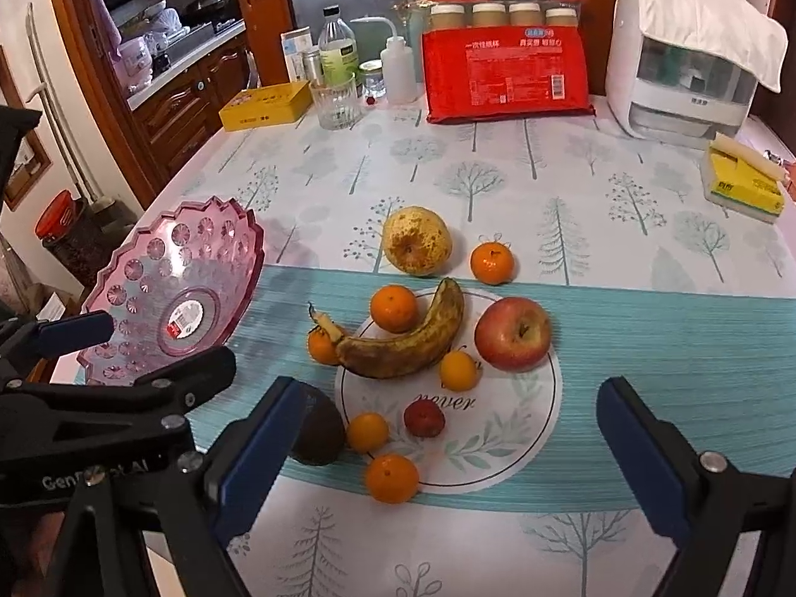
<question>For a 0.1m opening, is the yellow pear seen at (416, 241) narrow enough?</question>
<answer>yes</answer>
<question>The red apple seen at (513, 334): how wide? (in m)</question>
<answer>Around 0.066m across.</answer>
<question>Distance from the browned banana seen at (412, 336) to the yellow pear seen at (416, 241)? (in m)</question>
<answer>Around 0.094m.</answer>
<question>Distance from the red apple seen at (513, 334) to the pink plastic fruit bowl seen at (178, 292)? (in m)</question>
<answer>Approximately 0.408m.</answer>
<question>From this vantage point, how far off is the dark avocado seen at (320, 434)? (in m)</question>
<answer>It's roughly 0.261m from the lens.</answer>
